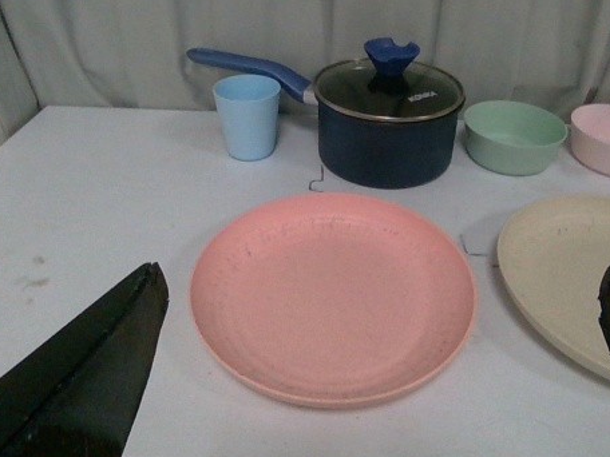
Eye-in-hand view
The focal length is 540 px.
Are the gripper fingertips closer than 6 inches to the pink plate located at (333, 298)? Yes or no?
No.
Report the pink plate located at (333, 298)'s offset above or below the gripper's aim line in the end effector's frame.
Down by 9.9 inches.
